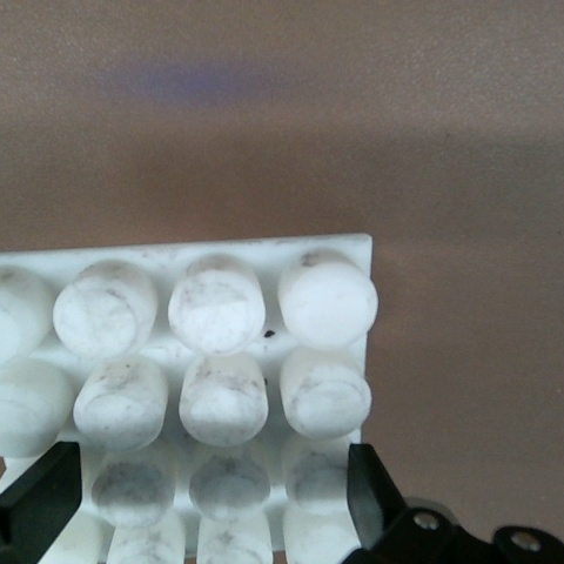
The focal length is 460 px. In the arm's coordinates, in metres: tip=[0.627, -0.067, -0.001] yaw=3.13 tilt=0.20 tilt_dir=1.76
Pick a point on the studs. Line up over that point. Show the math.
Studs: at (121, 313)
Spot straight below the gripper: (216, 449)
Error right in the image ~ -0.023 m
Error up in the image ~ 0.062 m
Image right, in the arm's axes = (cos(yaw), sin(yaw)) = (cos(3.13), sin(3.13)) = (-1.000, 0.012)
Image up, in the arm's axes = (-sin(yaw), cos(yaw)) = (-0.012, -1.000)
Move = error right * image right + error up * image up = -0.023 * (-1.000, 0.012) + 0.062 * (-0.012, -1.000) = (0.022, -0.062) m
Goal = tip + move = (0.627, -0.067) + (0.022, -0.062) = (0.649, -0.129) m
Distance to move = sqrt(0.022**2 + (-0.062)**2) = 0.066 m
Already lined up (within 0.02 m)? 0.066 >= 0.02, so no
